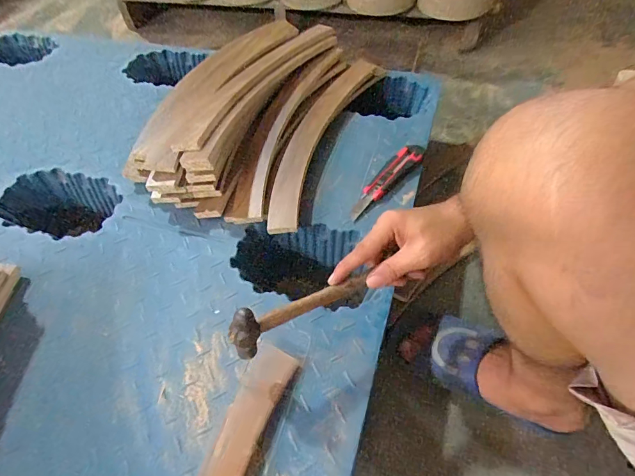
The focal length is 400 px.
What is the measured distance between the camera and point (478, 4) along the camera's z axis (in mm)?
1003

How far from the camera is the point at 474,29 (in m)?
1.065

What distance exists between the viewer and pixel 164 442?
0.473 m

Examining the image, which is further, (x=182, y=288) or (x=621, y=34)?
(x=621, y=34)

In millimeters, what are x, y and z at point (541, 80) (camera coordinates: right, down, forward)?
(571, -401, 1019)

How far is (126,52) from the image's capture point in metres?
0.958

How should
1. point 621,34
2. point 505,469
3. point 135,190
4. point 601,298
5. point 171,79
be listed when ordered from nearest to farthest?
point 601,298 → point 505,469 → point 135,190 → point 171,79 → point 621,34

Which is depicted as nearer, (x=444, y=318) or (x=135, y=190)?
(x=444, y=318)

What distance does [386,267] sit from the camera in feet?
1.467

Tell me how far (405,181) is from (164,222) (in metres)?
0.405

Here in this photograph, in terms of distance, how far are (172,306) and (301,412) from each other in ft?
0.780

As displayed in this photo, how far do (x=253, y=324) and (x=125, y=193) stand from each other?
43.2 cm

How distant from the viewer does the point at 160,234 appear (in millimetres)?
648

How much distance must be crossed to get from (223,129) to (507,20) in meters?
0.872

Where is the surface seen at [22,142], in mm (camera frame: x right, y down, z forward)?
(-599, -193, 809)

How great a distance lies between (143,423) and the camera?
0.489 metres

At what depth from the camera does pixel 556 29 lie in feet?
3.744

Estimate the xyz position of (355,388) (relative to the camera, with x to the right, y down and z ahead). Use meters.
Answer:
(0.047, 0.187, 0.494)

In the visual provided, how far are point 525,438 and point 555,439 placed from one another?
0.038 metres

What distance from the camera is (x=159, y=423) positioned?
1.595 feet

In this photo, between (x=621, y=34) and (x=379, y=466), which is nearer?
(x=379, y=466)

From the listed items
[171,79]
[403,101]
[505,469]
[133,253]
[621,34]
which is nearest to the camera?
[505,469]

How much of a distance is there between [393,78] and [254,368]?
2.077 ft
